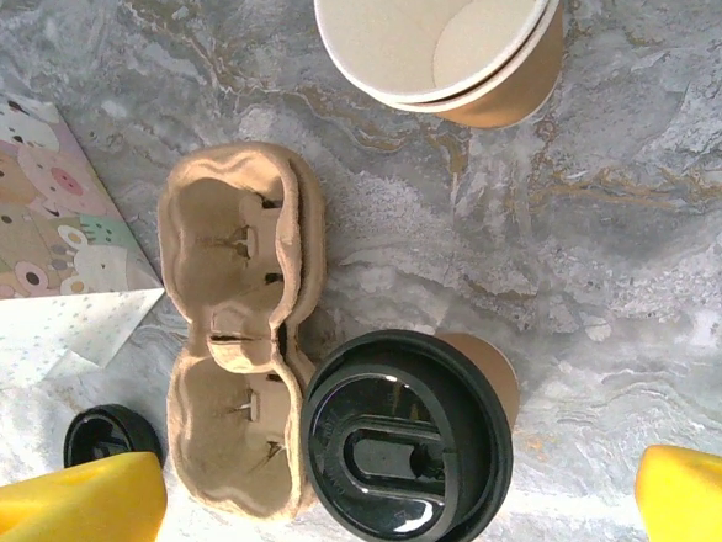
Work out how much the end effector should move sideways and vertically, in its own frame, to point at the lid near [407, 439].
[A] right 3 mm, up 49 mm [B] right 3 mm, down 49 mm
[B] right 3 mm, down 49 mm

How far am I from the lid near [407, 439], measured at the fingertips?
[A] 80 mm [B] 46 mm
[A] 80 mm

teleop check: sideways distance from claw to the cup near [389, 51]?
left 3 mm

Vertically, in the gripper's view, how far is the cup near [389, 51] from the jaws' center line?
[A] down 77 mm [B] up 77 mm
[B] up 77 mm

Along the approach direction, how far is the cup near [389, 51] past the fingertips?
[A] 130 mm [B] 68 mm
[A] 130 mm

